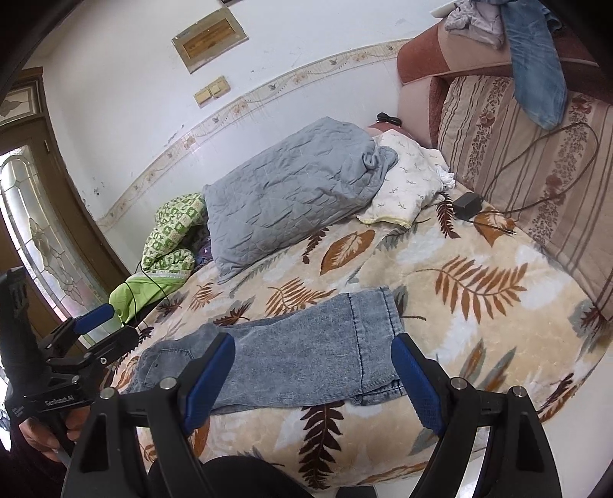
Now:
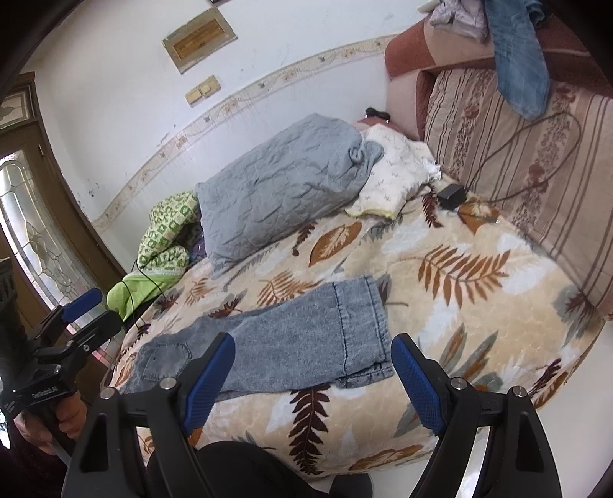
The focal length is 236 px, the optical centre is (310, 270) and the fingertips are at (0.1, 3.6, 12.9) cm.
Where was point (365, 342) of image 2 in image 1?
[383, 358]
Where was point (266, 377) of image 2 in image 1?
[275, 392]
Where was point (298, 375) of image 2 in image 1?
[311, 392]
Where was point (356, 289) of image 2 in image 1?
[372, 301]
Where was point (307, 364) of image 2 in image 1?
[320, 381]
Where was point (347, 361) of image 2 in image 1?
[364, 378]
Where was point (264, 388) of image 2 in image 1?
[274, 404]
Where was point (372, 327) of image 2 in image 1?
[389, 342]
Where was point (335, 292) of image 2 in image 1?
[350, 304]
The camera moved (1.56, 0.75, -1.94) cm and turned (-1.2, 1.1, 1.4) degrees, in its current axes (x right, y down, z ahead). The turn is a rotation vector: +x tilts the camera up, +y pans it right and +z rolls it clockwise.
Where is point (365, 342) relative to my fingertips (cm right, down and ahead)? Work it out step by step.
Match in image 1: (383, 358)
Lens distortion: too large to triangulate
Depth by eye ~ 29.6 cm
Right of the camera ~ 7.3 cm
Down from the camera ~ 9.5 cm
Offset = (right, down, depth) - fingertips = (7.3, 9.5, 29.6) - (0.1, 3.6, 12.9) = (7.2, 5.9, 16.7) cm
Between the fingers? no
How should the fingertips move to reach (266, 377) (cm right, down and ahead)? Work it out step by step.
Match in image 1: (275, 392)
Lens distortion: too large to triangulate
Depth by eye ~ 31.6 cm
Right of the camera ~ -6.5 cm
Down from the camera ~ 15.7 cm
Offset = (right, down, depth) - fingertips = (-6.5, 15.7, 31.6) - (0.1, 3.6, 12.9) = (-6.6, 12.1, 18.7) cm
Between the fingers? no
